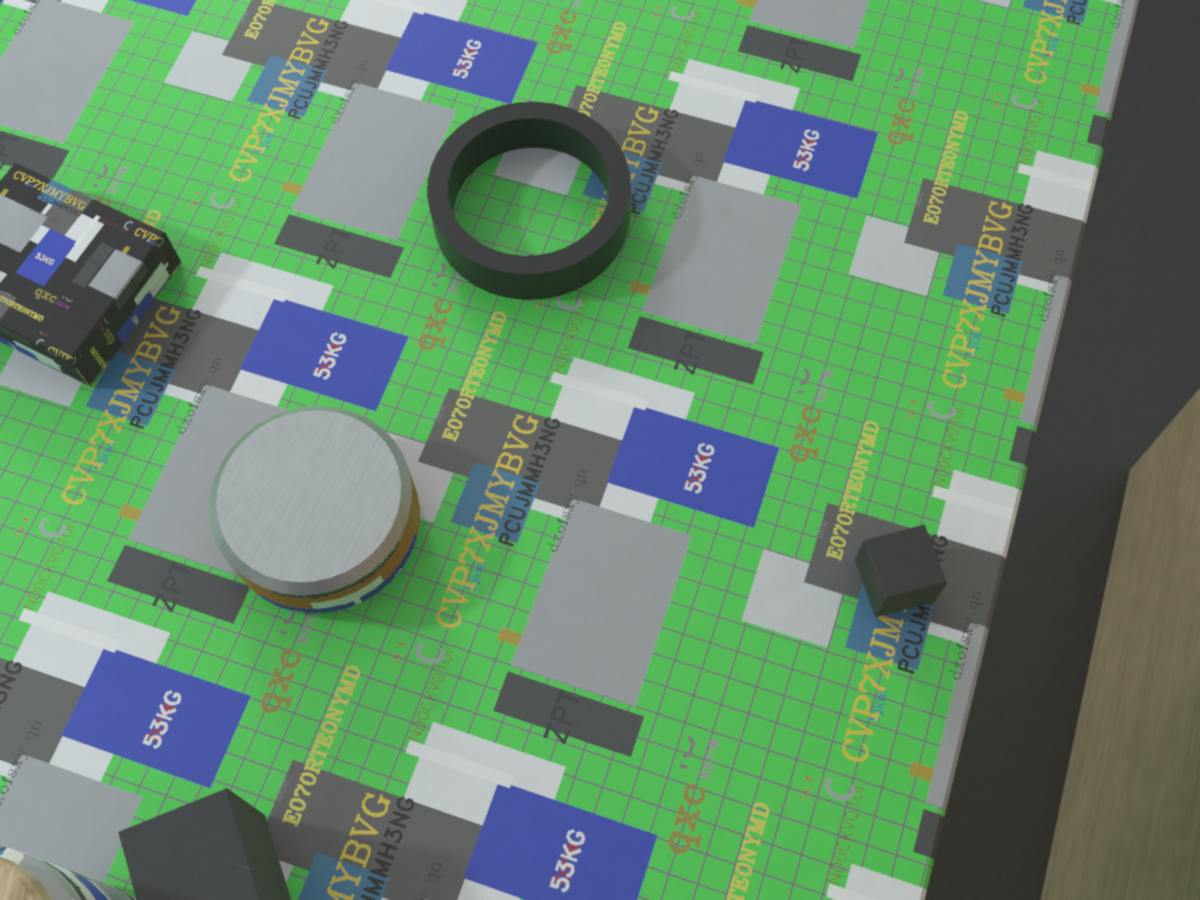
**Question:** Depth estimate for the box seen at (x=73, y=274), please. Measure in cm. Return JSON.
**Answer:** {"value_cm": 64.6}

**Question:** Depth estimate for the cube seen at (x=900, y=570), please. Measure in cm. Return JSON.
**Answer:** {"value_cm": 58.7}

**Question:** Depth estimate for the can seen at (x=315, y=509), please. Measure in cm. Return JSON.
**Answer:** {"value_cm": 59.2}

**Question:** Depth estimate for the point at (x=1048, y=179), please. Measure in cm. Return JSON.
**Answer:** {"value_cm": 69.3}

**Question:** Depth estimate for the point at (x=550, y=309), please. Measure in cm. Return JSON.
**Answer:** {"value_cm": 66.8}

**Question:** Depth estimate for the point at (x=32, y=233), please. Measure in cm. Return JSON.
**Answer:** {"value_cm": 65.5}

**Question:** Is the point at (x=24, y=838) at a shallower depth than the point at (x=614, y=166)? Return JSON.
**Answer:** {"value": true}

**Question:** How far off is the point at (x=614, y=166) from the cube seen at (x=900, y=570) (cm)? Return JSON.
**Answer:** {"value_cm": 23.2}

